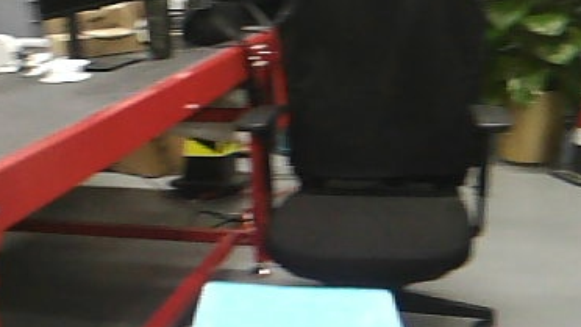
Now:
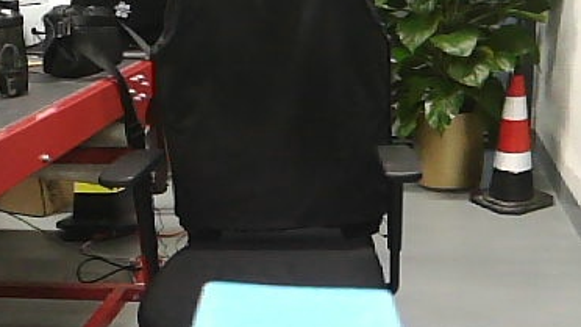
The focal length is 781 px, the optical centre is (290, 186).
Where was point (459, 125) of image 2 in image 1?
[543, 102]
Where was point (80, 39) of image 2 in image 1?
[214, 12]
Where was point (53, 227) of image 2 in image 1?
[167, 186]
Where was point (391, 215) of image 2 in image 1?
[479, 167]
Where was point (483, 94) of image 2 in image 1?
[569, 72]
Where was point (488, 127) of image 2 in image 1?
[571, 105]
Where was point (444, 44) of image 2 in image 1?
[532, 24]
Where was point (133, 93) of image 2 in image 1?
[253, 60]
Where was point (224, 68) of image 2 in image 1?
[338, 37]
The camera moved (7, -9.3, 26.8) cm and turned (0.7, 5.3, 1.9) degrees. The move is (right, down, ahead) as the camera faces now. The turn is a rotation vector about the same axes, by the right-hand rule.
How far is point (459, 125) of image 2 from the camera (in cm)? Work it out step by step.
Match in image 1: (543, 102)
Lens distortion: small
Without the rotation = (543, 102) rotated by (-0.7, -5.3, -1.9) degrees = (462, 107)
Disparity in y = 107 − 125 = -18 px
Pixels from centre = 107 − 186 = -79 px
Depth = (focal length × move down − pixels from centre × move ahead) / disparity = (781 × (-9.3) − (-79) × 26.8) / (-18) = (-7263.3 − (-2117.2)) / (-18) = -5146.1 / (-18) = 285.9 cm
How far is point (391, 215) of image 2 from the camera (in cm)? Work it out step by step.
Match in image 1: (479, 167)
Lens distortion: small
Without the rotation = (479, 167) rotated by (-0.7, -5.3, -1.9) degrees = (403, 172)
Disparity in y = 172 − 215 = -43 px
Pixels from centre = 172 − 186 = -14 px
Depth = (focal length × move down − pixels from centre × move ahead) / disparity = (781 × (-9.3) − (-14) × 26.8) / (-43) = (-7263.3 − (-375.2)) / (-43) = -6888.1 / (-43) = 160.2 cm
